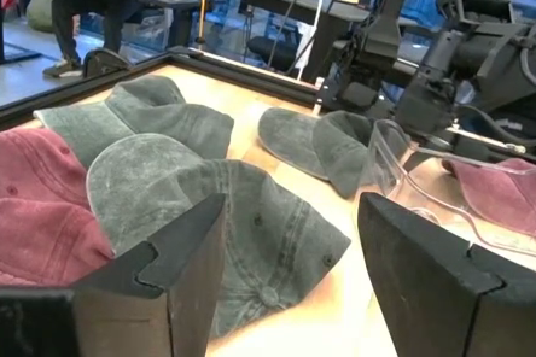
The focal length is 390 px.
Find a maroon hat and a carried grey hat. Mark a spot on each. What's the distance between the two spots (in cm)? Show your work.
Maroon hat: at (530, 202), depth ≈ 49.4 cm
Carried grey hat: at (321, 145), depth ≈ 51.1 cm
Gap across the image ≈ 27.5 cm
Depth gap = 51.1 - 49.4 = 1.7 cm
Distance = sqrt(gap across the image^2 + depth gap^2) = sqrt(27.5^2 + 1.7^2) = 27.6 cm
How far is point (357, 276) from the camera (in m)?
0.35
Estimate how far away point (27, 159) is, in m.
0.34
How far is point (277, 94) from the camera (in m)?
0.76
